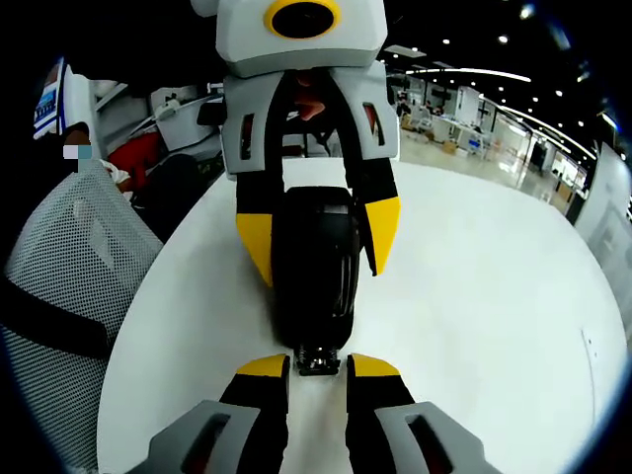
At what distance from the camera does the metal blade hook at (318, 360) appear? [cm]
11.4 centimeters or so.

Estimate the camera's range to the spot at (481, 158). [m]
I'd estimate 2.991 meters.

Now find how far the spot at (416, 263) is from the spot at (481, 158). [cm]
I get 470.6 centimeters.

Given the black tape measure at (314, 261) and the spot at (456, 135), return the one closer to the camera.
The nearer one is the black tape measure at (314, 261).

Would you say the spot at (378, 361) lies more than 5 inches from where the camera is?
no

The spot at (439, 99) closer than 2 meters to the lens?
no

